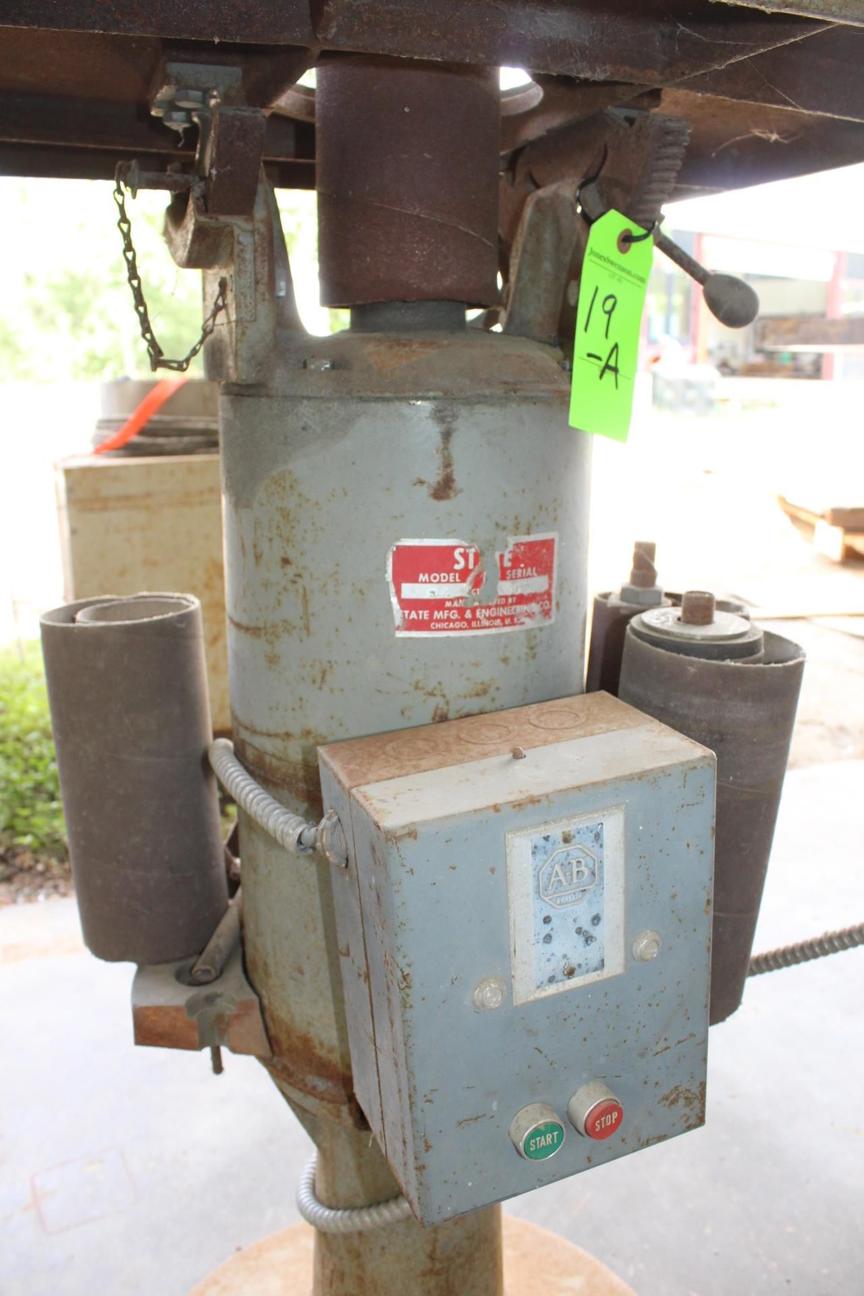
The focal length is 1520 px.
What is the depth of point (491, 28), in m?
0.749
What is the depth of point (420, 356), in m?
0.848
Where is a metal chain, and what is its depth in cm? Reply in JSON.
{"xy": [138, 289], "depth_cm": 89.6}
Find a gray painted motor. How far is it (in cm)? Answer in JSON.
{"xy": [377, 590], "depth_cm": 85.2}
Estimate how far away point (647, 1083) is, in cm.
83.1
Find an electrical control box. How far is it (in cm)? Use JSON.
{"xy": [525, 942], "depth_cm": 77.6}
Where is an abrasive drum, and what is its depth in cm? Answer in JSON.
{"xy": [138, 773], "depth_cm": 98.8}
